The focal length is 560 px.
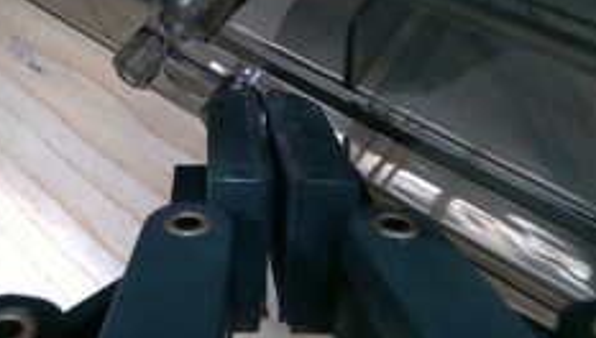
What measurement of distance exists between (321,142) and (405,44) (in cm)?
1.9

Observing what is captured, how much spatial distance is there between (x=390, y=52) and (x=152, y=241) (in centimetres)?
4.1

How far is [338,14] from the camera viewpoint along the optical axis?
0.252ft

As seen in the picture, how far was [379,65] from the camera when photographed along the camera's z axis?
0.269ft

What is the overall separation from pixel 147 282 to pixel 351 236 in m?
0.026

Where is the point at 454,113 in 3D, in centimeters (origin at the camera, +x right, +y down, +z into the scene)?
(2.0, -0.7, 7.6)

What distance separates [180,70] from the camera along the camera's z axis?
10.7cm

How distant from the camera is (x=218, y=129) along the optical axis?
8.7 centimetres

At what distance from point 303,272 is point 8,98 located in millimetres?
105

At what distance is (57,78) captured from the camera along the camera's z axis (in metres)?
0.142

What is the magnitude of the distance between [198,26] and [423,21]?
3.3 centimetres

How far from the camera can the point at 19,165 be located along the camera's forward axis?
133mm

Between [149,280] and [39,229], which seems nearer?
[149,280]

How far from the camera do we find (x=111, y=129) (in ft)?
0.441

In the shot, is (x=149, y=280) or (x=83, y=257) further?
(x=83, y=257)

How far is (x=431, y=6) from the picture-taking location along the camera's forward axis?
65 millimetres

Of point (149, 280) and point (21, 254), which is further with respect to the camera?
point (21, 254)

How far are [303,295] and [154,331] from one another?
0.030 meters

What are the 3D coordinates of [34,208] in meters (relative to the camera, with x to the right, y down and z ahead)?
(-0.064, 0.010, 0.128)

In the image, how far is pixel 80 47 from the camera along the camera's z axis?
14.5 centimetres

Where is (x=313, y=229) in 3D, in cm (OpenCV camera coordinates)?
(0.2, 0.8, 7.7)
